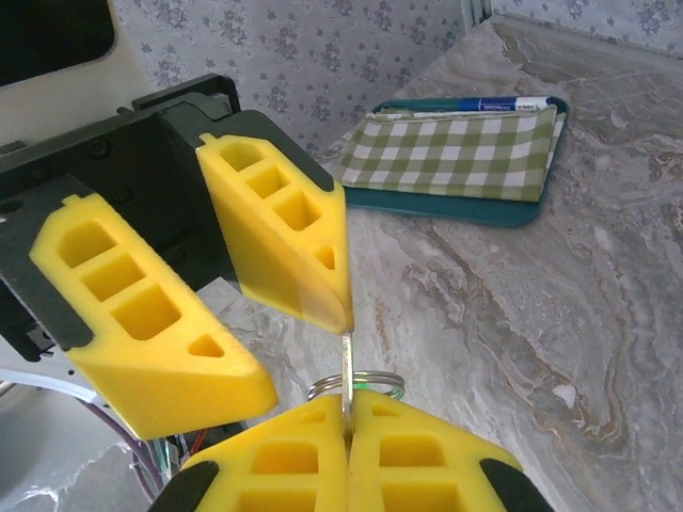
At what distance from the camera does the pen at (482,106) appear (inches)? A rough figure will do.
24 in
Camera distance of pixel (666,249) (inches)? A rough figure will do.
17 in
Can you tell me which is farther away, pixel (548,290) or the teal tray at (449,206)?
the teal tray at (449,206)
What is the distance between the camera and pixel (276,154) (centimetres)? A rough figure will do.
12 cm
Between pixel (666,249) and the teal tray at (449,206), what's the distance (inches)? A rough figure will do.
9 in
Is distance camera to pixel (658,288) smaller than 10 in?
no
